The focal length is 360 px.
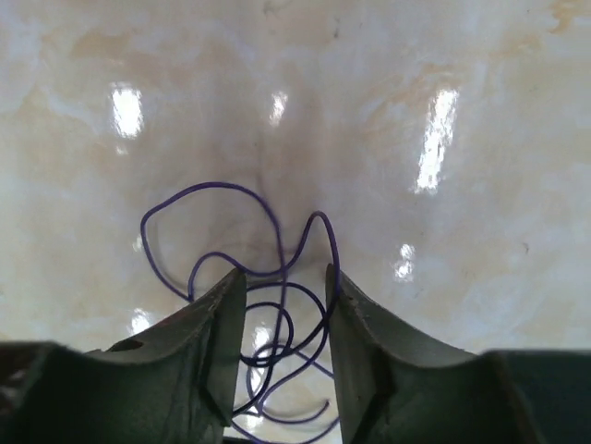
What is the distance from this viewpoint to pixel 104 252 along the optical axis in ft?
0.496

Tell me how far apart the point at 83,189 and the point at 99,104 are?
3.4cm

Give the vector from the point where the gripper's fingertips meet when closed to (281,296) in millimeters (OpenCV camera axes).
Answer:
(-2, 10, 6)

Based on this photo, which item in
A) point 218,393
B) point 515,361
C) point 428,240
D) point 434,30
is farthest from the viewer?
point 428,240

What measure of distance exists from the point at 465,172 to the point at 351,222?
4.6cm

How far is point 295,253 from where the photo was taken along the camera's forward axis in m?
0.148

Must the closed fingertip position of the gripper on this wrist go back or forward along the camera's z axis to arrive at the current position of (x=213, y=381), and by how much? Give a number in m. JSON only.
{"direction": "back", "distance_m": 0.062}

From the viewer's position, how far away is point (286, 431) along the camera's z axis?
0.185 m

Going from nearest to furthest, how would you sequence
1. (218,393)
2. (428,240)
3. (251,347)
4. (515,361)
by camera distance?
(515,361), (218,393), (428,240), (251,347)

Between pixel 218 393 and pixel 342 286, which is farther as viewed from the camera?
pixel 342 286

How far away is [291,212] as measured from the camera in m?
0.142

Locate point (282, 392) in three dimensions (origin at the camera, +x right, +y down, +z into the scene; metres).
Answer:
(-0.006, 0.081, 0.175)

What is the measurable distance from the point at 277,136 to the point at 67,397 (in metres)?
0.110

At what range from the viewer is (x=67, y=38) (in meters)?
0.122

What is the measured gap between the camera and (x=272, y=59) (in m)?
0.122

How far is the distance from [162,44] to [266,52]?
3.5cm

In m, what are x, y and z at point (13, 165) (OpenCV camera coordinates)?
(-0.110, -0.023, 0.139)

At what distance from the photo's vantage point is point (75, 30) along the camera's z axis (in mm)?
121

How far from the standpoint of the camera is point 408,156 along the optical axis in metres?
0.132

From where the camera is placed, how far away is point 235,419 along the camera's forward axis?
0.184 metres

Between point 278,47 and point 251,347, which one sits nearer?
point 278,47

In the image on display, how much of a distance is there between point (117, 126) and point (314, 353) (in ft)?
0.411

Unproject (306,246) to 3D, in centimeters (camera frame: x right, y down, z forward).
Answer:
(0.4, 0.9, 14.6)

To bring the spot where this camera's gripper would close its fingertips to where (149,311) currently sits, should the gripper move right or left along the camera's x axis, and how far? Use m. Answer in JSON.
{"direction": "left", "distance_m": 0.062}

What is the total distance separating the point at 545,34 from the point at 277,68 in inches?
3.46

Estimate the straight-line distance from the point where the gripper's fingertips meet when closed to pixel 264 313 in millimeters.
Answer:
23

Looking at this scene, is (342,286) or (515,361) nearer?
(515,361)
